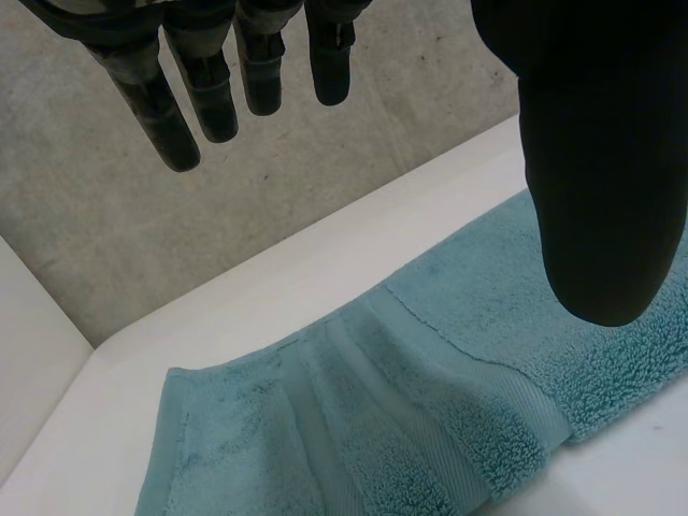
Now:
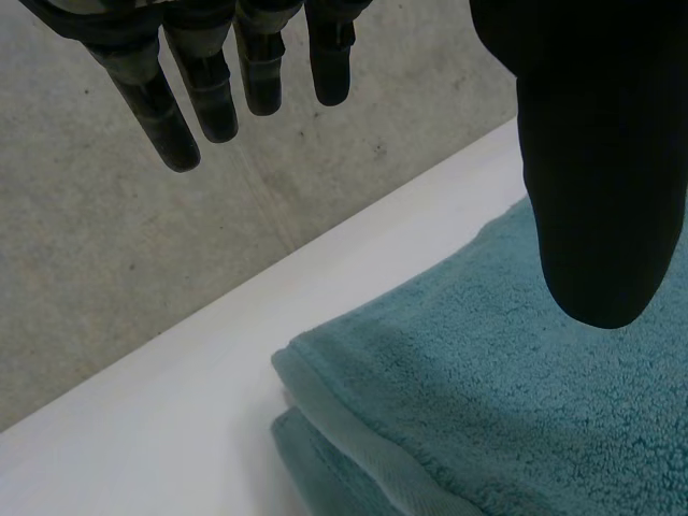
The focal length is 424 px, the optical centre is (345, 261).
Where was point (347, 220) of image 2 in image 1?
[459, 146]
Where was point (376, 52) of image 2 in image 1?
out of view
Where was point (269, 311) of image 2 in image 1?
[389, 220]
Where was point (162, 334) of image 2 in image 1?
[288, 239]
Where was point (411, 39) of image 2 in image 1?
out of view
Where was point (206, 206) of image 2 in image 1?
[331, 125]
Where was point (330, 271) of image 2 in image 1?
[447, 188]
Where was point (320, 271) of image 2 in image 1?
[437, 189]
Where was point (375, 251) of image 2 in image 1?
[493, 171]
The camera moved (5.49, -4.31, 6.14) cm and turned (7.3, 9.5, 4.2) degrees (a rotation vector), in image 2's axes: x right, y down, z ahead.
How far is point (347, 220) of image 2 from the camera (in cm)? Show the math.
Same point in image 1: (459, 146)
Lens distortion: small
Without the rotation = (459, 146) rotated by (-7.3, -9.5, -4.2) degrees = (378, 200)
Shift in x = 378 - 347 = 31 px
Pixels from centre = 378 - 345 = 33 px
Depth = (focal length × move right - pixels from centre × move ahead) / shift = (424 × 5.49 - 33 × 6.14) / 31 = (2327.76 - 202.62) / 31 = 2125.14 / 31 = 68.6 cm
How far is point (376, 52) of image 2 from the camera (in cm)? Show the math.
Same point in image 1: out of view, so can't triangulate
Depth by eye ≈ 69.0 cm
